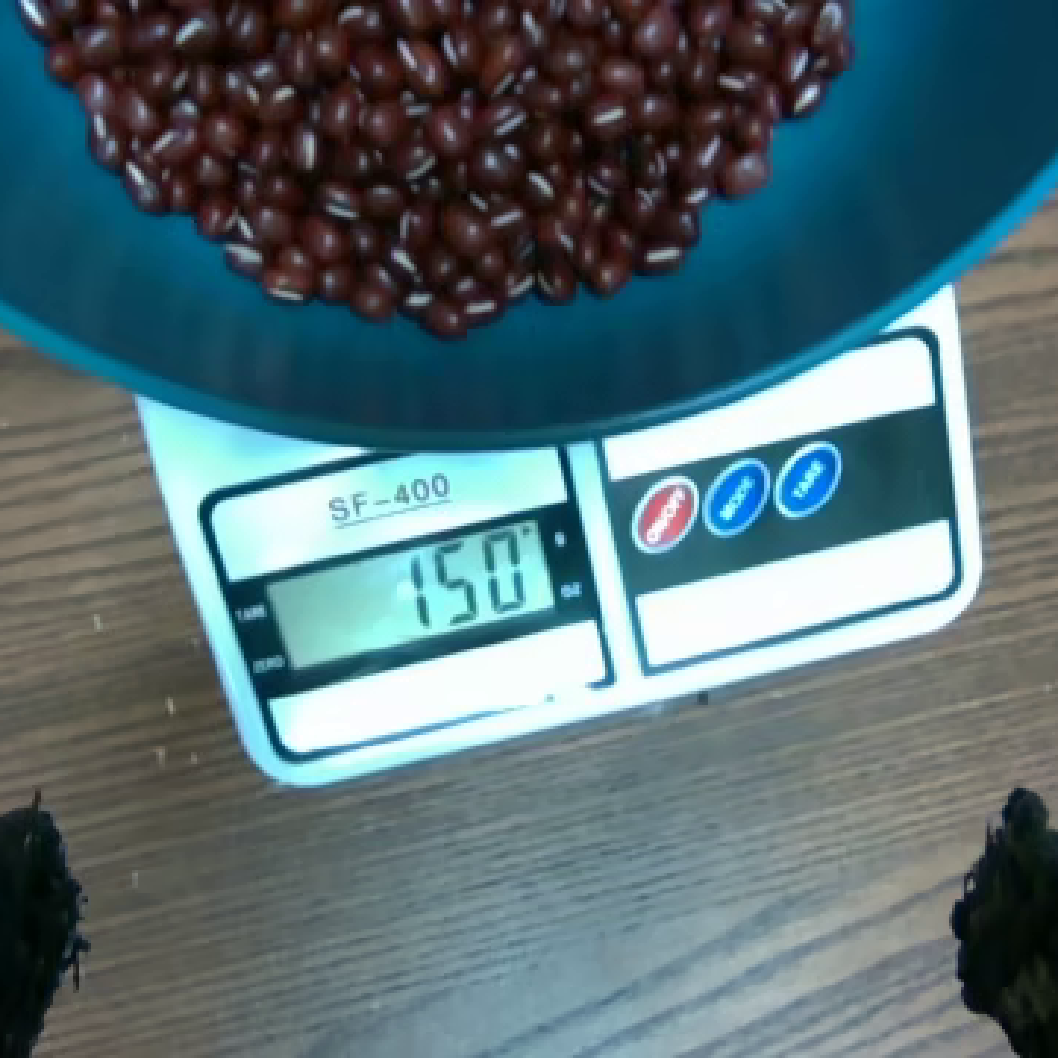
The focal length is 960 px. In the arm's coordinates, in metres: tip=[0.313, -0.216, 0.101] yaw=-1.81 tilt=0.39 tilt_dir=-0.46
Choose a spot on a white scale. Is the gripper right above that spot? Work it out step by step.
White scale: pixel (462, 601)
Where the gripper would land: (494, 666)
Gap right in the image ≈ -0.006 m
Gap up in the image ≈ 0.014 m
Image right, in the arm's axes = (cos(yaw), sin(yaw)) = (cos(-1.81), sin(-1.81)) = (-0.237, -0.972)
Image up, in the arm's axes = (-sin(yaw), cos(yaw)) = (0.972, -0.237)
Move = gap right * image right + gap up * image up = -0.006 * (-0.237, -0.972) + 0.014 * (0.972, -0.237) = (0.015, 0.003) m
Goal = tip + move = (0.313, -0.216) + (0.015, 0.003) = (0.328, -0.213) m
Distance to move = sqrt(0.015^2 + 0.003^2) = 0.015 m
Lined up (within 0.02 m)? 0.015 < 0.02, so yes
